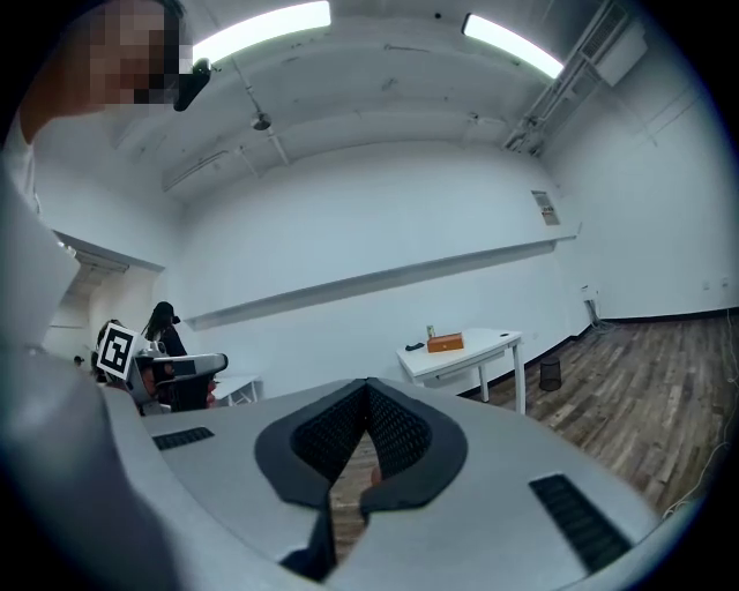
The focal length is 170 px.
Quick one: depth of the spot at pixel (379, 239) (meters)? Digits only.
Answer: 1.590
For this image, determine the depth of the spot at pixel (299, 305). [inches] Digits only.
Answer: 65.5
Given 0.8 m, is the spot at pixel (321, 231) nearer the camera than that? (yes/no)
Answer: No
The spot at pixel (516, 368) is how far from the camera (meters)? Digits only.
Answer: 0.933
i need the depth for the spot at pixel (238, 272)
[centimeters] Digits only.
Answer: 156.2
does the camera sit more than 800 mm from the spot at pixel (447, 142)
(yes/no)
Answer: Yes
